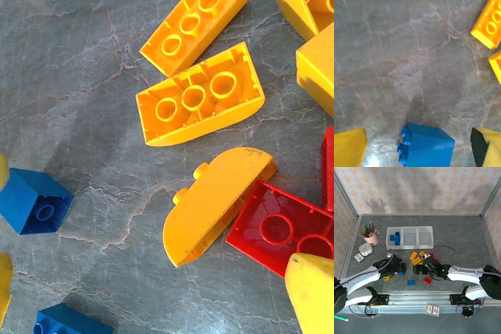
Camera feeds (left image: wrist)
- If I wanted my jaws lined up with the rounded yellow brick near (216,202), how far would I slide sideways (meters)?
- 0.029m to the right.
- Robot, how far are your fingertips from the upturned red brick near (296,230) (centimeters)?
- 6.5cm.
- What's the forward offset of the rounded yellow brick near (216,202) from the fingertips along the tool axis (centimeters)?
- 3.0cm.
